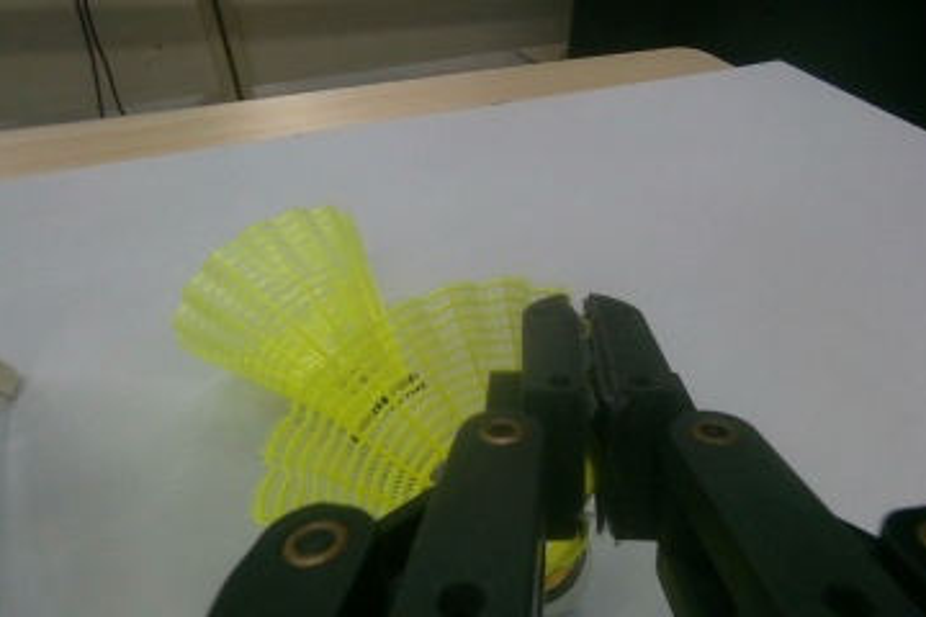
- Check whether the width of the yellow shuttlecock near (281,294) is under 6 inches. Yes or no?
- Yes
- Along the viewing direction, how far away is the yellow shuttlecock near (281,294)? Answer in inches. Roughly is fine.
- About 6 inches from the camera.
